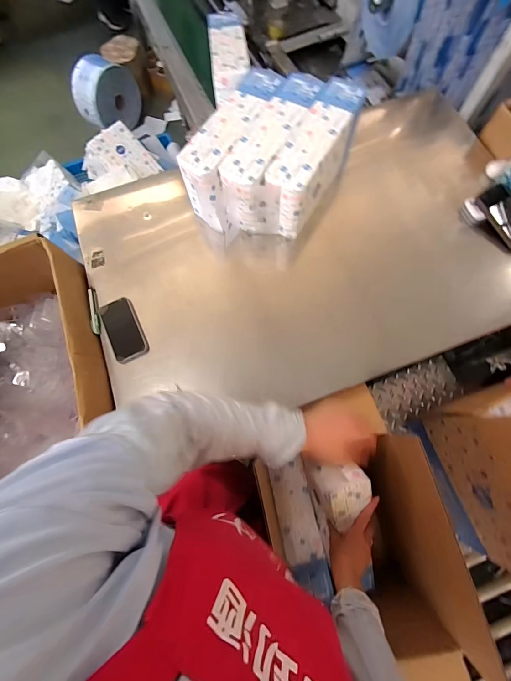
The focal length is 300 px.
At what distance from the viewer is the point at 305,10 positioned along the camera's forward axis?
1.79m

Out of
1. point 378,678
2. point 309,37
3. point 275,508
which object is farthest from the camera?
point 309,37

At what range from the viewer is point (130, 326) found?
2.218 ft

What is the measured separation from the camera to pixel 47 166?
117.2 centimetres

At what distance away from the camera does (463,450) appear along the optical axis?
65.5 centimetres

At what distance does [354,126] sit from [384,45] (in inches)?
49.19

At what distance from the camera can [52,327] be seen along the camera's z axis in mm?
775

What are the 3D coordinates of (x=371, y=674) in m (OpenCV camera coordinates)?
(0.136, 0.392, 0.350)

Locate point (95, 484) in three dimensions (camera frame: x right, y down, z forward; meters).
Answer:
(-0.107, 0.096, 0.199)

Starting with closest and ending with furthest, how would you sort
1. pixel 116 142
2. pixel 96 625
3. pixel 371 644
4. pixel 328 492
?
1. pixel 96 625
2. pixel 371 644
3. pixel 328 492
4. pixel 116 142

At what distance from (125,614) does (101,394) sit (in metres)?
0.51

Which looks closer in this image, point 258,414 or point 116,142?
point 258,414

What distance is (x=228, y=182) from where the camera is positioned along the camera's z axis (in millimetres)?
613

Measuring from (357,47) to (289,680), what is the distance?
2.32 meters

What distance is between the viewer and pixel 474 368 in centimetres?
125.7

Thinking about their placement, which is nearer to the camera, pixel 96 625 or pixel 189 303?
pixel 96 625

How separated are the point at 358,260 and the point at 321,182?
21.4 centimetres

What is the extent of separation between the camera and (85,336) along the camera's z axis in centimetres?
64.3

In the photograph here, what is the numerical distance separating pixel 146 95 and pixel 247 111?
1.73 metres

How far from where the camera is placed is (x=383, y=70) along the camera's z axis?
1591 mm

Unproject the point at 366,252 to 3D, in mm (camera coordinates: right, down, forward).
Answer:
(287, -228, 770)

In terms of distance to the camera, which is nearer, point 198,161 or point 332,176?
point 198,161

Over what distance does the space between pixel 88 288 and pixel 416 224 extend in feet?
2.63
